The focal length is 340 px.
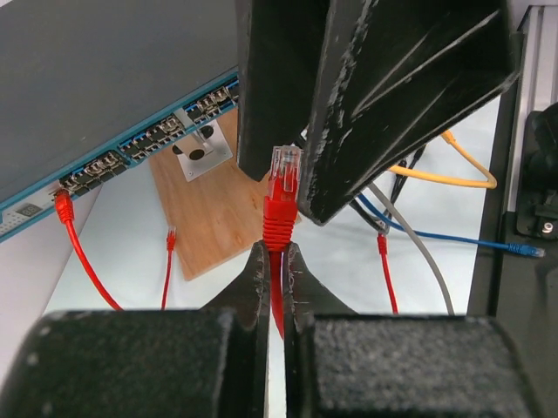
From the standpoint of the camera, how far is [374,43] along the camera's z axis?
8.9cm

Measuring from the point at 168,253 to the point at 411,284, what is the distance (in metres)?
0.398

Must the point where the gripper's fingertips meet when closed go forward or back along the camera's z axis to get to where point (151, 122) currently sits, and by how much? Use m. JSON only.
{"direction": "forward", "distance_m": 0.156}

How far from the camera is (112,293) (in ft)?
2.000

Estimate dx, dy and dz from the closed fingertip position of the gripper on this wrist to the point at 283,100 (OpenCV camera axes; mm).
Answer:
(3, -69, 7)

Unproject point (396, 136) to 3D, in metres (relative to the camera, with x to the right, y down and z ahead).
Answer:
(0.037, -0.025, 0.111)

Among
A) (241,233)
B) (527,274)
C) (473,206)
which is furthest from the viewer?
(241,233)

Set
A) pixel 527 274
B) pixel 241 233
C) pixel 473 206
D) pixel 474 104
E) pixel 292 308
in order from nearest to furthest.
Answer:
pixel 292 308, pixel 474 104, pixel 527 274, pixel 473 206, pixel 241 233

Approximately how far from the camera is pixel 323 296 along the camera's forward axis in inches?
3.48

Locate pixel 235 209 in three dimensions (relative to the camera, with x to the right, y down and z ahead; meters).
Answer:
(-0.080, -0.004, 0.592)

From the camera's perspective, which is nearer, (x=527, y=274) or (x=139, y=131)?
(x=139, y=131)

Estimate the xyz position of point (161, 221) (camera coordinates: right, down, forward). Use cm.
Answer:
(-22.4, 1.9, 63.2)

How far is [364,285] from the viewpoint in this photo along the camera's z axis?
505 mm

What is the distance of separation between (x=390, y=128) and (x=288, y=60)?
0.208ft

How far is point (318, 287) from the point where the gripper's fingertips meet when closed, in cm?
5.6

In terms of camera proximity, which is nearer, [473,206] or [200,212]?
[473,206]

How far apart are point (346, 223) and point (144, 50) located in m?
0.363

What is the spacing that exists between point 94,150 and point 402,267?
421mm

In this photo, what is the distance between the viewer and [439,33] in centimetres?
10.1

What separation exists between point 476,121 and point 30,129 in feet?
1.983

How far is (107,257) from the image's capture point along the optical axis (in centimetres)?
63.7

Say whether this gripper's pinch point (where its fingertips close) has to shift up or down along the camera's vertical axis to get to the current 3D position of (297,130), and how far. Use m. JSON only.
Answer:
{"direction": "up", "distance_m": 0.058}

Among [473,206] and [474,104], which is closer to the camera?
[474,104]

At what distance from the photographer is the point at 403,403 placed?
3.0cm

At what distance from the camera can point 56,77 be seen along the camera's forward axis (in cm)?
35.3

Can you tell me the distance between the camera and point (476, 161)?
1.654 ft

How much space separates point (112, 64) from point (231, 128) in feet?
1.050
